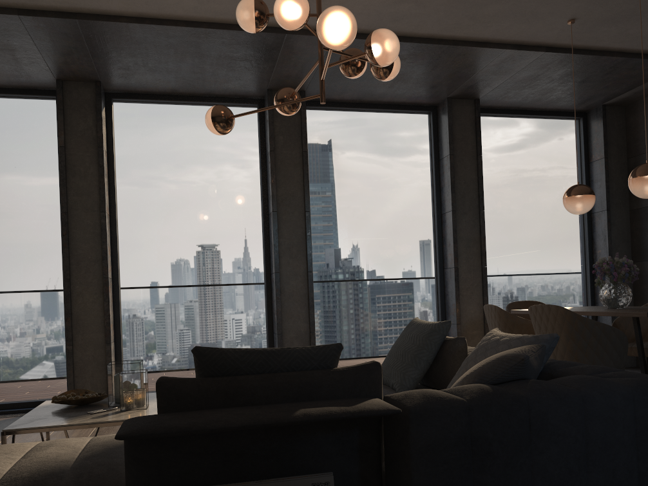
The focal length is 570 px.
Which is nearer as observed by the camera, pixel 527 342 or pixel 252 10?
pixel 527 342

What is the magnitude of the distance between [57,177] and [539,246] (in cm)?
519

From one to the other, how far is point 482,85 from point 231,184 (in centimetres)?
271

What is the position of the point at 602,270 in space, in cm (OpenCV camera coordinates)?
(201, 20, 410)

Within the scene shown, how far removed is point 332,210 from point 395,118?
4.13 ft

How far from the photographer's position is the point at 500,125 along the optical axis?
21.8 ft

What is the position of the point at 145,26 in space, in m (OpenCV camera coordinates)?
(-1.33, -1.60, 4.40)

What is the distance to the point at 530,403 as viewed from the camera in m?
1.85

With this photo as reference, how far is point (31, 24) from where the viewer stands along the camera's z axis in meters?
4.31

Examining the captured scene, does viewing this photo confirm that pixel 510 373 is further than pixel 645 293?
No

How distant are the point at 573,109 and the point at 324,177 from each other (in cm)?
307

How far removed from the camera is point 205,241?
573cm

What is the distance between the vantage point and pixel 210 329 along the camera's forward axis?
565cm

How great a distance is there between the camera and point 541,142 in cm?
674

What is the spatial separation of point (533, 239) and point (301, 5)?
14.9 feet

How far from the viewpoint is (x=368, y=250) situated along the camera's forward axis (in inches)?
241

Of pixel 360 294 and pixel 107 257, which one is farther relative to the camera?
pixel 360 294

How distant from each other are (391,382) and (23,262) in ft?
12.7

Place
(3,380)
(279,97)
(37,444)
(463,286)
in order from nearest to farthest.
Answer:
(37,444), (279,97), (3,380), (463,286)

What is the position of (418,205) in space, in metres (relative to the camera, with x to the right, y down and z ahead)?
(1.04, -0.41, 6.30)

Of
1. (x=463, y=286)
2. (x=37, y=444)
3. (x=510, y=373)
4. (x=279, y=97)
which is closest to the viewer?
(x=510, y=373)

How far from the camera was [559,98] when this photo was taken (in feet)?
20.9

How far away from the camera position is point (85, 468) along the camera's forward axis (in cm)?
191
